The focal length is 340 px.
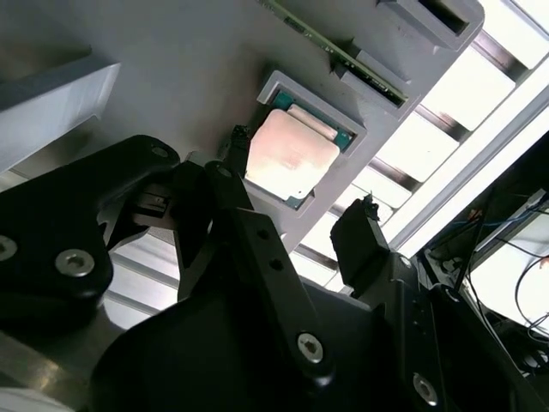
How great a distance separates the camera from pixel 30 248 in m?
0.061

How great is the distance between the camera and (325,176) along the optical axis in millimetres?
201

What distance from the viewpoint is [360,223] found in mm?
137

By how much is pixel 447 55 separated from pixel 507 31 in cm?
3.3

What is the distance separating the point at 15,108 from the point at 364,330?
125 millimetres

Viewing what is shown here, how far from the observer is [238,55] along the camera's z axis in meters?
0.167

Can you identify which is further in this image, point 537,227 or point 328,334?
point 537,227

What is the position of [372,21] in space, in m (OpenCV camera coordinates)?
(0.047, -0.085, 0.158)

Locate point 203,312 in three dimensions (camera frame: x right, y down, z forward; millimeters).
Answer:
(-14, 21, 68)

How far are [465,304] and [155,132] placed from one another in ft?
0.548

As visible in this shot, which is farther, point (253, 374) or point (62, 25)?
point (62, 25)

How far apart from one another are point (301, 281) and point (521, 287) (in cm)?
150.4

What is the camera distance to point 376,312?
0.090 m

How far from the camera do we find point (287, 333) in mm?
63

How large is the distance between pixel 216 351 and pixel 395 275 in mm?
64

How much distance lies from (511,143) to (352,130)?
0.101m

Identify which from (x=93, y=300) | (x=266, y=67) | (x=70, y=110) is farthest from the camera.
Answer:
(x=266, y=67)

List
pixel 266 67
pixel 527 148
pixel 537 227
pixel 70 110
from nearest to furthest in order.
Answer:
1. pixel 70 110
2. pixel 266 67
3. pixel 527 148
4. pixel 537 227

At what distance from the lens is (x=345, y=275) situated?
0.426 feet

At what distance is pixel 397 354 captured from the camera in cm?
7.2

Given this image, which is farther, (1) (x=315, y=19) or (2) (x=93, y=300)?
(1) (x=315, y=19)

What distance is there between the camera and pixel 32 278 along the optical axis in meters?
0.057

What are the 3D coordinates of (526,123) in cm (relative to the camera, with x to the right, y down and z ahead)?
(14.3, -4.6, 19.0)
